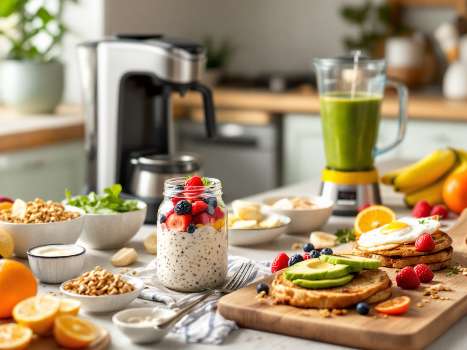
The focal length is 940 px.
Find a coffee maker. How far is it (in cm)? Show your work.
Position in the image: (139, 113)
Edges: (143, 36), (146, 220)
Size in pixels = √((146 − 143)² + (220 − 36)²) = 184 px
Real size ≈ 31.1 cm
Distance from the camera = focal length × real size / size in pixels = 940 × 31.1 / 184 = 158.9 cm
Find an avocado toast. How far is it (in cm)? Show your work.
Position in the image: (331, 282)
Edges: (272, 286), (389, 279)
Size in pixels = √((389 − 272)² + (286 − 279)²) = 117 px
Real size ≈ 13.1 cm
Distance from the camera = focal length × real size / size in pixels = 940 × 13.1 / 117 = 105.2 cm
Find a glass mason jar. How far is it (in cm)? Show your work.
Position in the image: (192, 236)
Edges: (191, 290), (192, 187)
Size in pixels = √((192 − 191)² + (290 − 187)²) = 103 px
Real size ≈ 12.2 cm
Distance from the camera = focal length × real size / size in pixels = 940 × 12.2 / 103 = 111.3 cm
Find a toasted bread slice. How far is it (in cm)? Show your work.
Position in the image: (332, 295)
Edges: (273, 296), (389, 285)
Size in pixels = √((389 − 273)² + (296 − 285)²) = 117 px
Real size ≈ 12.8 cm
Distance from the camera = focal length × real size / size in pixels = 940 × 12.8 / 117 = 102.8 cm
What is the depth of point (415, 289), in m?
1.096
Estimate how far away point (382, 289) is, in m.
1.047
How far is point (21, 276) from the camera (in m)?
1.038
